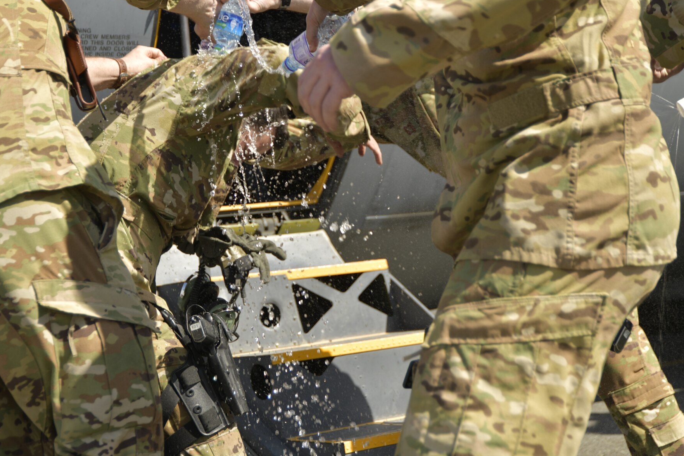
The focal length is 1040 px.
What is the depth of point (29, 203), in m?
1.351
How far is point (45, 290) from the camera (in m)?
1.338
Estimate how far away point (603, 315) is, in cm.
125.2
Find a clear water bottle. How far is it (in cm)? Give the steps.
Pixel: (303, 47)
Edges: (282, 68), (351, 11)
Apparent span = √((351 − 282)² + (68 − 11)²) = 89 px
Real span ≈ 16.3 cm
Depth = focal length × real span / apparent span = 1040 × 16.3 / 89 = 190.5 cm
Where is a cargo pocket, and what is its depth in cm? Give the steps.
Pixel: (509, 379)
Edges: (424, 444), (605, 300)
Apparent span = √((605 − 424)² + (444 − 300)²) = 231 px
Real span ≈ 27.7 cm
Depth = focal length × real span / apparent span = 1040 × 27.7 / 231 = 124.7 cm
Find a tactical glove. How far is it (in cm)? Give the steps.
Pixel: (228, 239)
Edges: (195, 240), (285, 258)
Apparent span = √((285 − 195)² + (258 − 240)²) = 92 px
Real span ≈ 17.3 cm
Depth = focal length × real span / apparent span = 1040 × 17.3 / 92 = 195.6 cm
